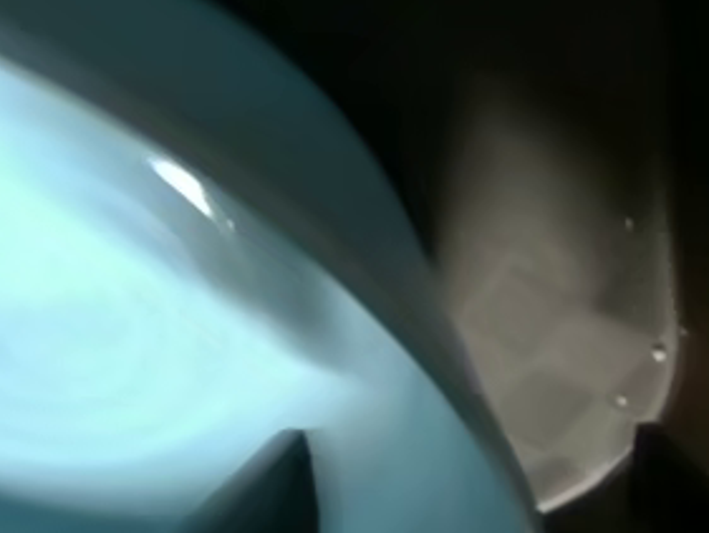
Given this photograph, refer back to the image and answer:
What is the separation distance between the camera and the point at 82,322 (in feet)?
0.373

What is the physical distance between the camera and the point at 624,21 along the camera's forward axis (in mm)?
84

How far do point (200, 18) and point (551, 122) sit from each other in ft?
0.132

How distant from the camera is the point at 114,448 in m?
0.125

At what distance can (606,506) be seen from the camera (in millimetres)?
123

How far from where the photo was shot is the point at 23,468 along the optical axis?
13.0cm

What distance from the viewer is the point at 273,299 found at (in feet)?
0.353

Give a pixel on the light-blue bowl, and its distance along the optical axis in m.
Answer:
(36, 279), 0.111 m

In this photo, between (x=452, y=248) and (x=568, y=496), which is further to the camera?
(x=568, y=496)

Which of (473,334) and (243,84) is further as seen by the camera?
(473,334)

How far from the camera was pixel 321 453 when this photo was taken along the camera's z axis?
0.379 feet

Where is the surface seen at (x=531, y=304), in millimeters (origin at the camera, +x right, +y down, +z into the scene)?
(23, 5, 106)

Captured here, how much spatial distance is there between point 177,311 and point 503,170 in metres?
0.046

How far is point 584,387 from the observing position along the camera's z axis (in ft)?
0.370

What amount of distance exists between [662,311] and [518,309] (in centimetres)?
1.9

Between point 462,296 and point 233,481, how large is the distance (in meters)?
0.046

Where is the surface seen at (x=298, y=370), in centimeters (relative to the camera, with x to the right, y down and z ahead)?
(-0.7, 1.4, 11.4)
